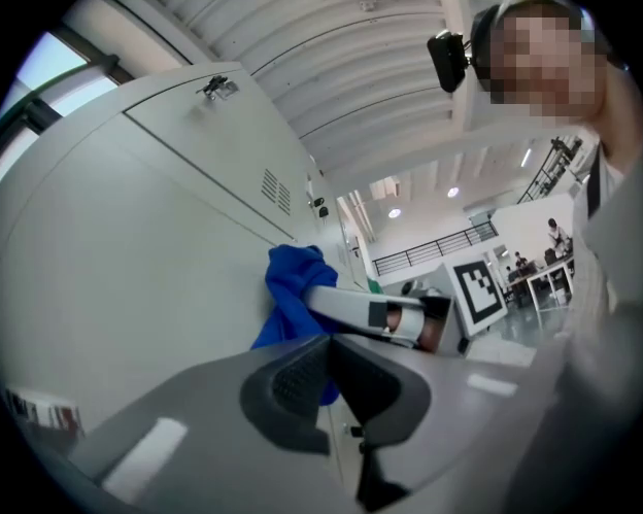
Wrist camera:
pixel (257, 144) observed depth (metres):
0.22
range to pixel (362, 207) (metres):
4.82
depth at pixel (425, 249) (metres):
5.09
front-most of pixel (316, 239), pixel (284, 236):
pixel (284, 236)
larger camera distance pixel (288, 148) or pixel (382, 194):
pixel (382, 194)
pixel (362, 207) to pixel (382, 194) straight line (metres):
0.81
